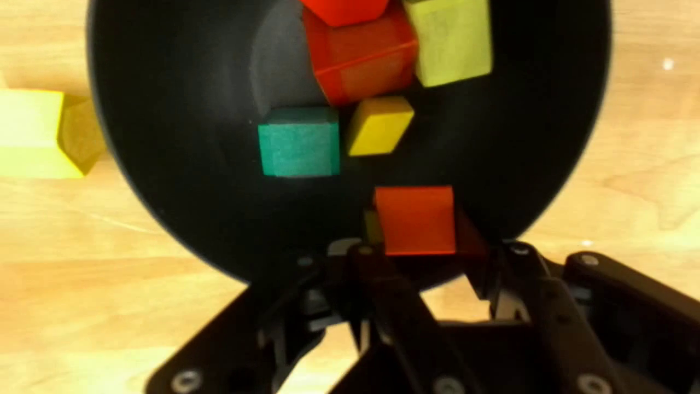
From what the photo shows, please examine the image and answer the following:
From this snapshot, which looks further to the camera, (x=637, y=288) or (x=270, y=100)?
(x=270, y=100)

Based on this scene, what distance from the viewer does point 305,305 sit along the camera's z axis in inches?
4.51

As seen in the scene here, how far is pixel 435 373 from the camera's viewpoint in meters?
0.07

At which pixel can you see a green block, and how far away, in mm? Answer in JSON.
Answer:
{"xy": [299, 148], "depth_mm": 167}

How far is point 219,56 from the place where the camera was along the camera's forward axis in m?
0.18

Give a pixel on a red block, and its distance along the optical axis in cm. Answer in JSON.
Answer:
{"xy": [416, 221], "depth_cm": 16.1}

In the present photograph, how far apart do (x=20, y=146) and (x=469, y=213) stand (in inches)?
7.46

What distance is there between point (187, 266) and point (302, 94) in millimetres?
130

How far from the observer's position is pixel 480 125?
0.18 metres

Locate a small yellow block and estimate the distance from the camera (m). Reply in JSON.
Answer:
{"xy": [381, 126], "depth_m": 0.172}

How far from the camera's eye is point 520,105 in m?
0.16

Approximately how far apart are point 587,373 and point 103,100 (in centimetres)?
14.8

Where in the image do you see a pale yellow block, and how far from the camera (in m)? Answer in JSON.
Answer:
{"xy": [455, 44], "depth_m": 0.146}

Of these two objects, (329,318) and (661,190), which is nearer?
(329,318)

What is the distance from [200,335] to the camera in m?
0.09

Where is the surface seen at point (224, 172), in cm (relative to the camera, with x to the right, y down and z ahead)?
(-5.7, -1.2, 18.0)

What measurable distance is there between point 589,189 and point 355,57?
164 mm

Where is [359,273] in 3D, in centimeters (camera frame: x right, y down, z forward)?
(0.2, 2.0, 11.1)

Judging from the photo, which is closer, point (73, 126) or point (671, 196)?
point (73, 126)

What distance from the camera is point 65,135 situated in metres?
0.17

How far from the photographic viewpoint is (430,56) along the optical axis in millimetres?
149
